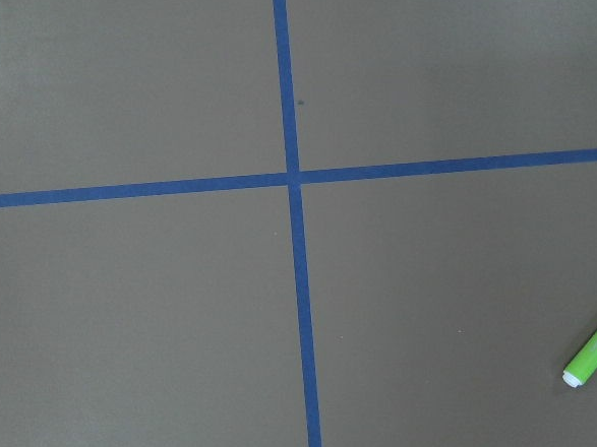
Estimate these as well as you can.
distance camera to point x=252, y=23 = 14.7 in
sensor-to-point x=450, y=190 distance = 14.7 in
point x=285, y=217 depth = 14.6 in
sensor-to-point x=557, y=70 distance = 14.8 in
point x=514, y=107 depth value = 14.8 in
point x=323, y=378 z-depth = 14.5 in
